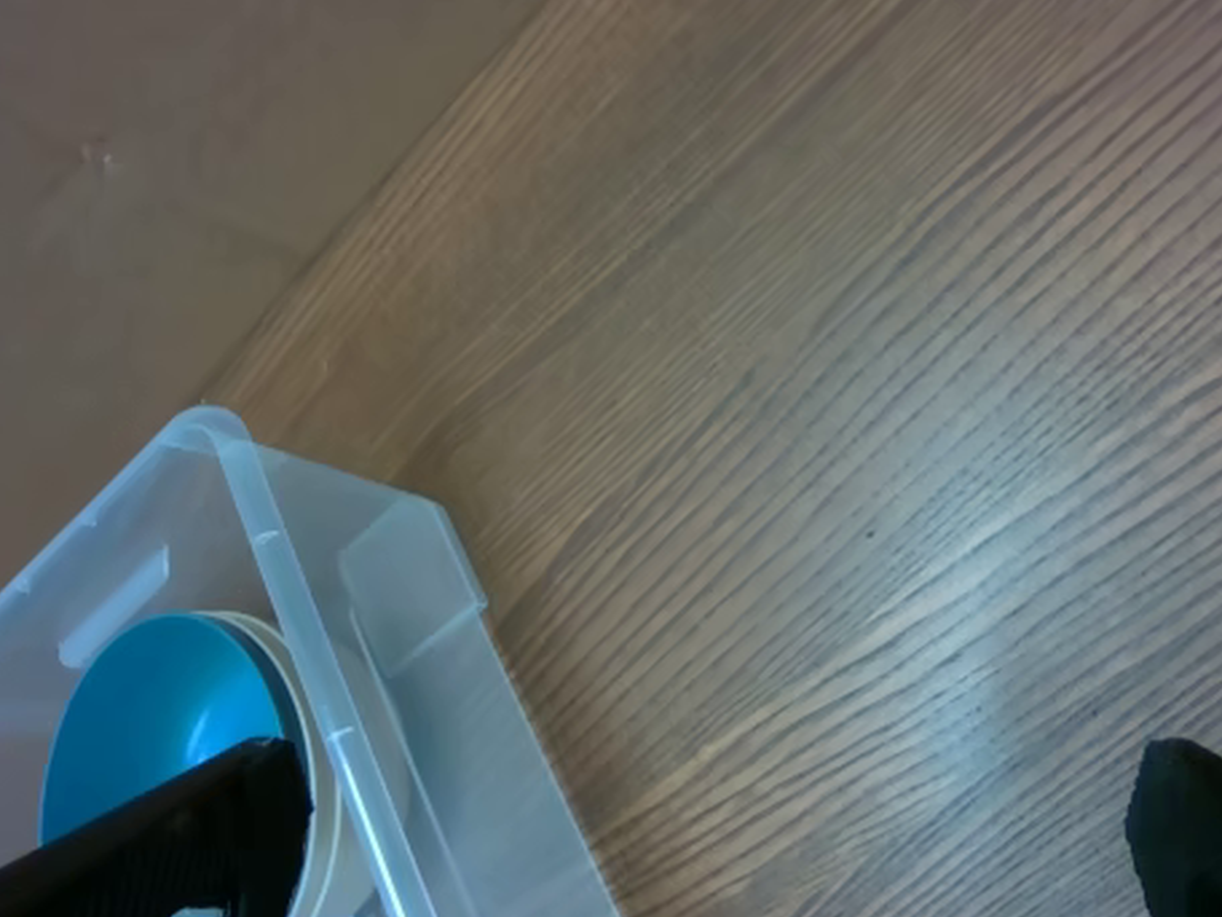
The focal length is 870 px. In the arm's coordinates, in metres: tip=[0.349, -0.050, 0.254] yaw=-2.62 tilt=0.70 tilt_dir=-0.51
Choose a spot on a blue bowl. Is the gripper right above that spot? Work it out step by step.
Blue bowl: at (180, 693)
Where the gripper would land: (983, 662)
Offset right in the picture ≈ -0.381 m
Offset up in the picture ≈ -0.023 m
Picture right, in the arm's axes = (cos(yaw), sin(yaw)) = (cos(-2.62), sin(-2.62)) = (-0.867, -0.498)
Picture up, in the arm's axes = (-sin(yaw), cos(yaw)) = (0.498, -0.867)
Move = offset right · picture right + offset up · picture up = -0.381 · (-0.867, -0.498) + (-0.023) · (0.498, -0.867) = (0.319, 0.210) m
Target = tip + move = (0.349, -0.050) + (0.319, 0.210) = (0.668, 0.160) m
Length of the move = √(0.319² + 0.210²) = 0.382 m
Lined up (within 0.02 m)? 0.382 ≥ 0.02, so no
